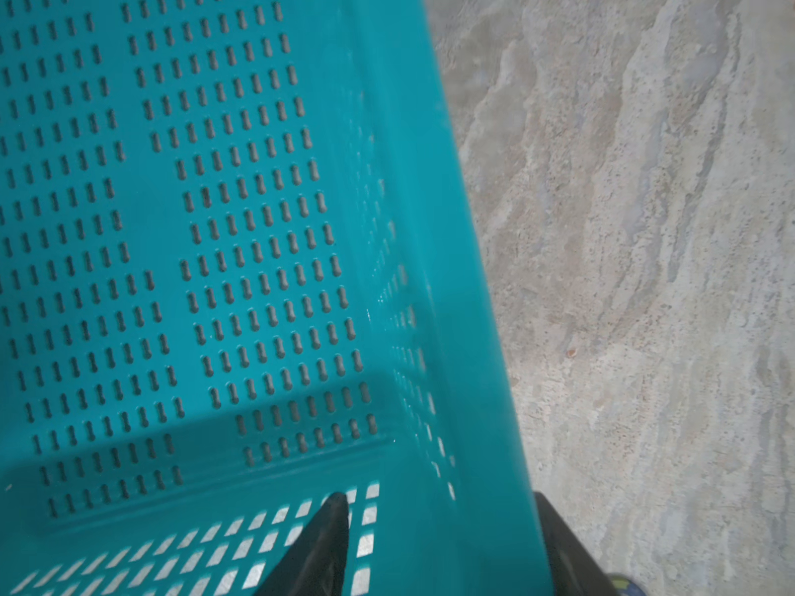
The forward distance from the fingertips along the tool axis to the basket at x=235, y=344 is 8.0 cm.
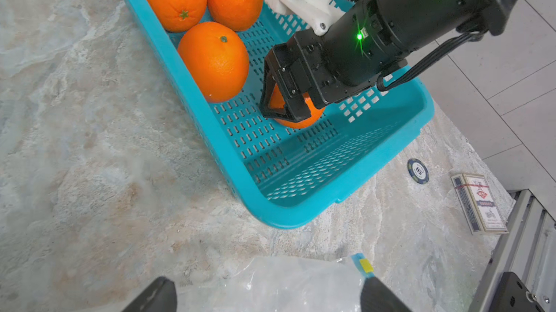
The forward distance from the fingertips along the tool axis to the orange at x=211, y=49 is 19.8 cm.
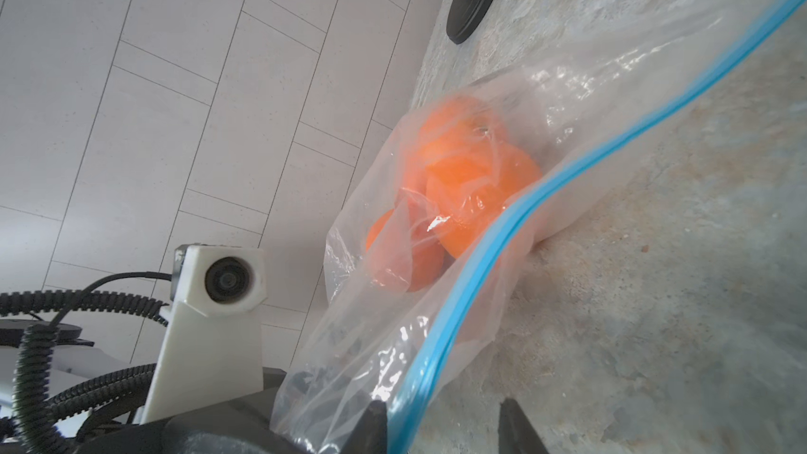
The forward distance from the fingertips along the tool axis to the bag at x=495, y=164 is 11.8 cm.
